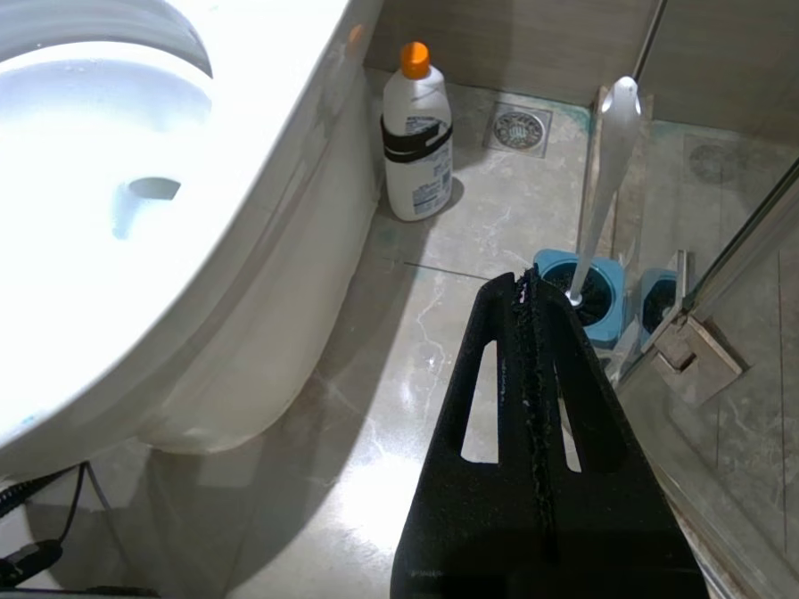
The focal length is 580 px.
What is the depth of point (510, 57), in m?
0.865
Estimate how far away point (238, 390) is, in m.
0.572
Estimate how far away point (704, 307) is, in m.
0.386
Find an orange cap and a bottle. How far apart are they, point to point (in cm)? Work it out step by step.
Orange cap: at (415, 52), depth ~ 60.9 cm
Bottle: at (415, 103), depth ~ 63.4 cm
Offset in the image plane ~ 4.5 cm
Depth offset = 63.4 - 60.9 = 2.5 cm
Total distance = sqrt(offset in the image plane**2 + depth offset**2) = sqrt(4.5**2 + 2.5**2) = 5.1 cm
